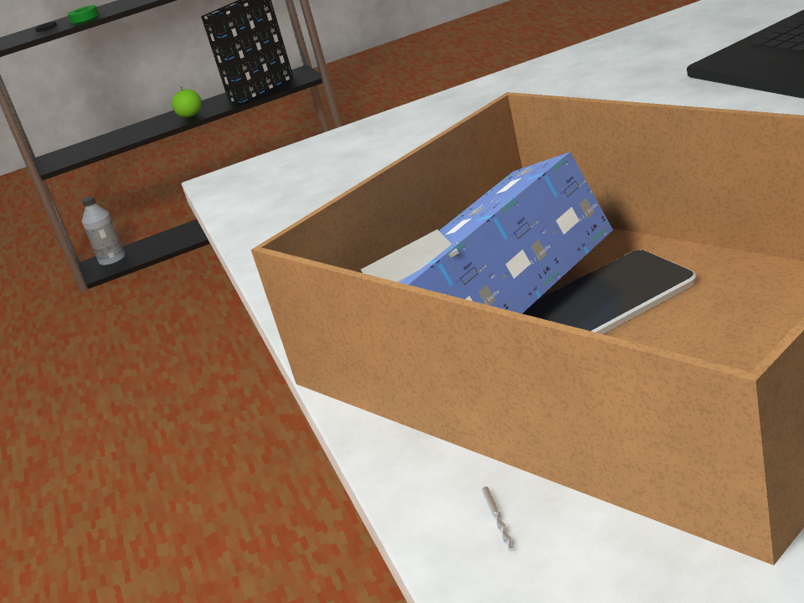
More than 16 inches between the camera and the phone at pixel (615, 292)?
Yes
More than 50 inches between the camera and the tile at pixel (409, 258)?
No
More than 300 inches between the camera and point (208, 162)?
No
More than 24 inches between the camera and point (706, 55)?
Yes
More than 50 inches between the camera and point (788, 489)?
No
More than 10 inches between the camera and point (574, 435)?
Yes
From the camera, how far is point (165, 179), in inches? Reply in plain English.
From the viewpoint of this photo, point (165, 179) is 129.7 inches away.
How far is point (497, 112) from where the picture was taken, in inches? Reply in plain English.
Seen from the camera, point (497, 112) lies at a depth of 37.9 inches.
